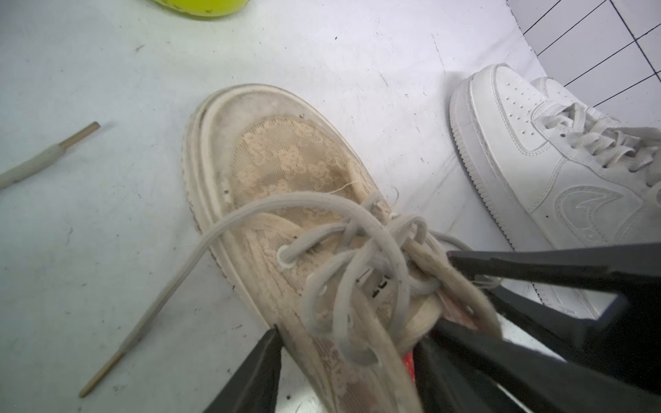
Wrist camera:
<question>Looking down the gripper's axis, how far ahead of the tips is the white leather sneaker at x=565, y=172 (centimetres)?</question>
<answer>~12.3 cm</answer>
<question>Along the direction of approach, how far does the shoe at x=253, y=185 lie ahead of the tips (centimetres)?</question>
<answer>~4.6 cm</answer>
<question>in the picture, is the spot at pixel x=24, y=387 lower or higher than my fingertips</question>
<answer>lower</answer>
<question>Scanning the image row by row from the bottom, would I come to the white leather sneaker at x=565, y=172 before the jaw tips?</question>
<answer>no</answer>
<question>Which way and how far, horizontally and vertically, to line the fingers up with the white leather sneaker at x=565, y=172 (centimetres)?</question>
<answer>right 18.9 cm / up 2.4 cm</answer>
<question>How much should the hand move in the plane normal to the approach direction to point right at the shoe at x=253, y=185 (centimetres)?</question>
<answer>left 4.3 cm / up 4.5 cm</answer>
